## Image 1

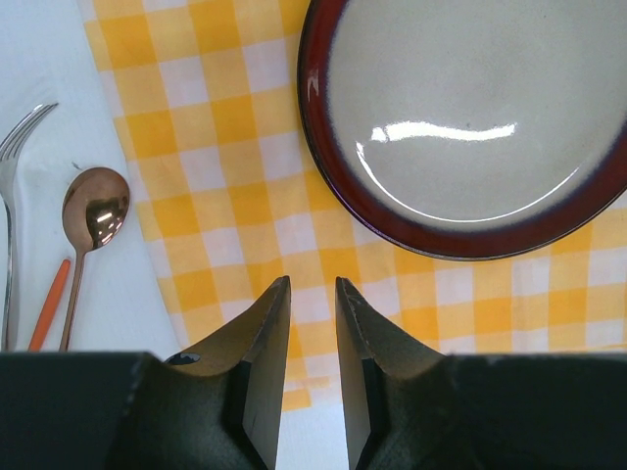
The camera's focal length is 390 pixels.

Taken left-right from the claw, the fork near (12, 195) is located 20 centimeters left.
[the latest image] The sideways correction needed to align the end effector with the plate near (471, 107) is 9 centimeters right.
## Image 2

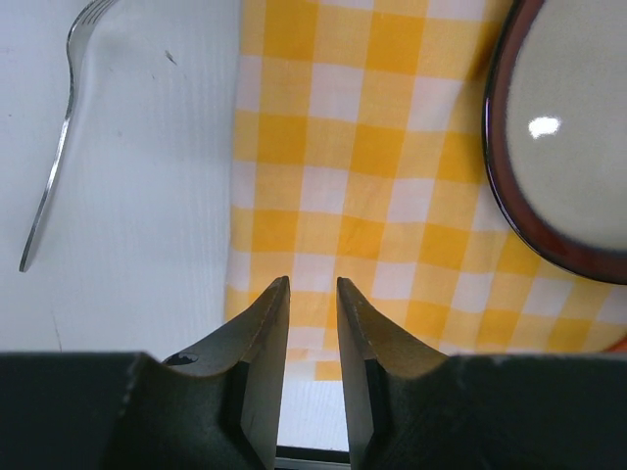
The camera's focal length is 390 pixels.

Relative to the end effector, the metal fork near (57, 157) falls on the left.
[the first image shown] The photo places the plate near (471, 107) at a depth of 22 centimeters.
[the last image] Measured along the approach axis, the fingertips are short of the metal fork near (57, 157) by 9 centimeters.
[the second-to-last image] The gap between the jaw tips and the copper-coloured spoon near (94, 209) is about 18 centimeters.
